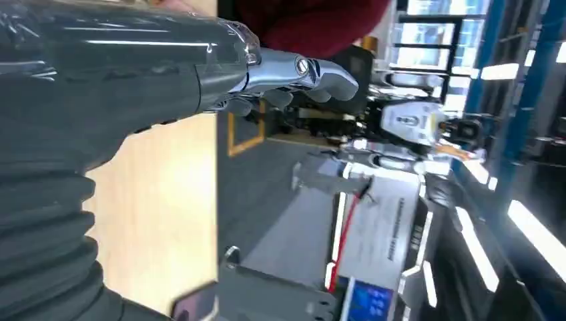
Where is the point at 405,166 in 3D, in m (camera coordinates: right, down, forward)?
(0.780, 0.027, 1.891)

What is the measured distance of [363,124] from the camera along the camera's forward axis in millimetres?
1977

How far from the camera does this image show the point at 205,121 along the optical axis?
591mm

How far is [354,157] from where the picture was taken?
1955 millimetres

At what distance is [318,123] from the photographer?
2.041 metres

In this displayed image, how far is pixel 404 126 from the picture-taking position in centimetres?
180.2

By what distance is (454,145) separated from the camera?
75.15 inches

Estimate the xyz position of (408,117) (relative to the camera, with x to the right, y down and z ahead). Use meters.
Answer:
(0.761, -0.281, 1.793)

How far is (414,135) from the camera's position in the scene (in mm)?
1803

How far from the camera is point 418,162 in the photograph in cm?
187.6

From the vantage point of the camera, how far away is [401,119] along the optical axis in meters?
1.805

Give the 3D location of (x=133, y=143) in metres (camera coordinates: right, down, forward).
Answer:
(-0.224, -0.027, 0.412)
